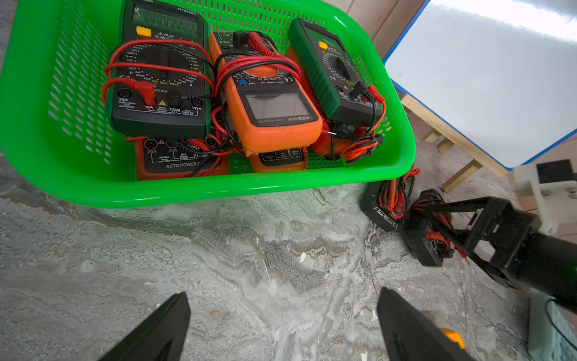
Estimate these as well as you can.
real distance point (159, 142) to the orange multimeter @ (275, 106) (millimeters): 120
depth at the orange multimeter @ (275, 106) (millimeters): 188
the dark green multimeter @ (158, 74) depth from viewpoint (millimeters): 185
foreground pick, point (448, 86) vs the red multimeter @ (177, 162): red multimeter @ (177, 162)
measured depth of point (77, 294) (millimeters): 173
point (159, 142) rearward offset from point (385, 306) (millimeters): 113
